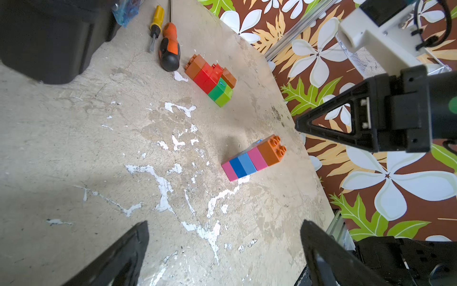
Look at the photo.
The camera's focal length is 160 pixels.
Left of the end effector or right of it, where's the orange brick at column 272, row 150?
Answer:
right
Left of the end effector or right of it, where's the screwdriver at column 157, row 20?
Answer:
left
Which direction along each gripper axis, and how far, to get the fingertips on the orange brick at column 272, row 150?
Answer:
right: 6.1 centimeters, down: 2.1 centimeters, forward: 12.6 centimeters
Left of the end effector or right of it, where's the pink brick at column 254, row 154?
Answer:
right
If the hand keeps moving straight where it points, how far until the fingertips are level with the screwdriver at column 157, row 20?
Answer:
28.2 centimeters
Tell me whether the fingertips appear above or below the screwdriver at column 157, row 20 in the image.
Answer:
below
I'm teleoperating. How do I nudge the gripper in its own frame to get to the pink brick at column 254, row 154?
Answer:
right: 4.1 centimeters, down: 3.4 centimeters, forward: 13.6 centimeters
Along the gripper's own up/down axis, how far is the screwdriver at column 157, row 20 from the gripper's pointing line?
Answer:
up: 13.7 centimeters
